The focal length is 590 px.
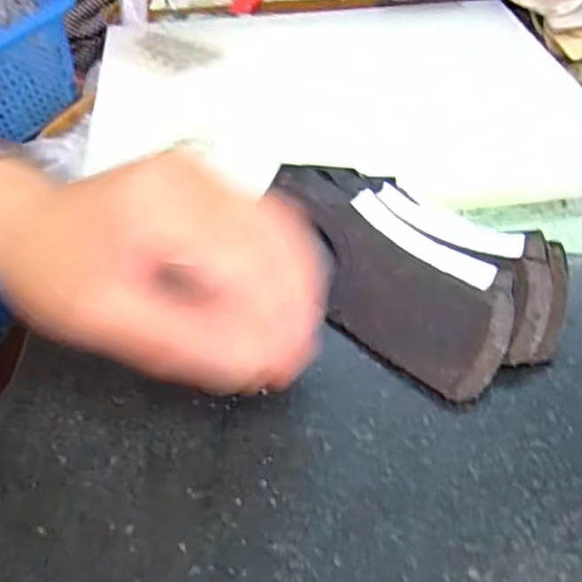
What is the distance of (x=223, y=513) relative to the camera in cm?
21.7

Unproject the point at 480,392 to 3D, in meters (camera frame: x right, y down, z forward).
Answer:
(0.077, 0.041, 0.239)

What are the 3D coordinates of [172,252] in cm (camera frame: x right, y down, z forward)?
(-3.6, -1.2, 18.7)

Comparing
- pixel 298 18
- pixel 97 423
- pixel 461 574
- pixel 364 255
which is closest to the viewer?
pixel 461 574

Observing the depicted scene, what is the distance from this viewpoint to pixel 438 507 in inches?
8.45

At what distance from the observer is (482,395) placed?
0.784 feet

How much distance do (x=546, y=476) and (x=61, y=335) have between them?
0.178 metres

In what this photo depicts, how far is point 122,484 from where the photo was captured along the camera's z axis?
22.7 cm

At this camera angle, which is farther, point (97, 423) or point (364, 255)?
point (364, 255)

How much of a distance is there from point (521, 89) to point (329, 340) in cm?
28.8

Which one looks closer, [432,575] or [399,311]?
[432,575]

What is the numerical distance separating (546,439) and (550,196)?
0.642 feet

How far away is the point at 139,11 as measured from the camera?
607 millimetres

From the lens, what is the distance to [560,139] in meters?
0.393

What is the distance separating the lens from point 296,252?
209mm

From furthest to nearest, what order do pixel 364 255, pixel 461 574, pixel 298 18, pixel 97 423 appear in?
pixel 298 18, pixel 364 255, pixel 97 423, pixel 461 574

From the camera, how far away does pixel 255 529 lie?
21.3cm

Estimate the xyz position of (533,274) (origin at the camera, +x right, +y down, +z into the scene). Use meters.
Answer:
(0.111, -0.008, 0.263)

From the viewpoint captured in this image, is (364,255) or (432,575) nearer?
(432,575)

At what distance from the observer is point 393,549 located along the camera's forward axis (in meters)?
0.207

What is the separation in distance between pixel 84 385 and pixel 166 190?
0.350ft

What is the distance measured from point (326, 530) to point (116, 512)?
0.243 ft

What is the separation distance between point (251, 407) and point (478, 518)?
95mm
